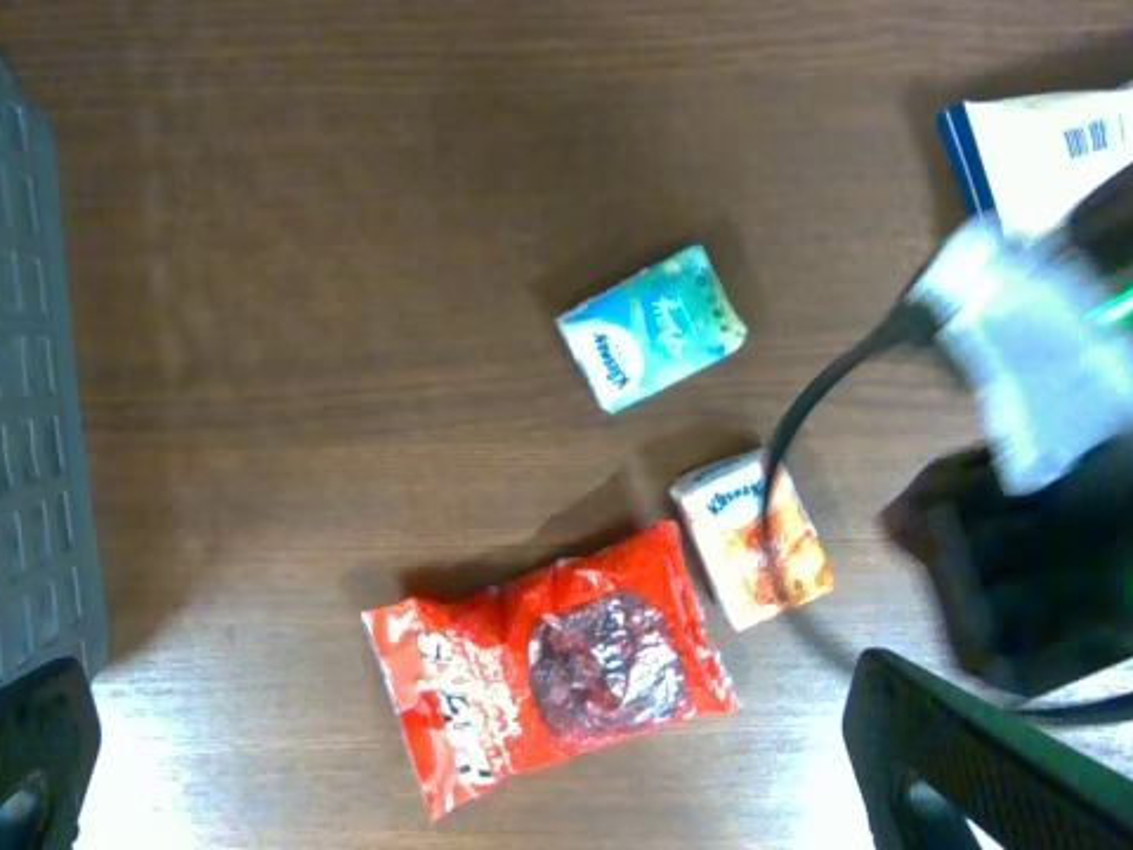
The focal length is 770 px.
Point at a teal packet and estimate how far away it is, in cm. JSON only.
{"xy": [655, 329], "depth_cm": 35.8}
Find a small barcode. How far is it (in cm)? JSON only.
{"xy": [1101, 133], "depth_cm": 34.0}
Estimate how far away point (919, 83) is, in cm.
36.6
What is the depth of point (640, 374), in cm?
36.2
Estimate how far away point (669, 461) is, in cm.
39.1
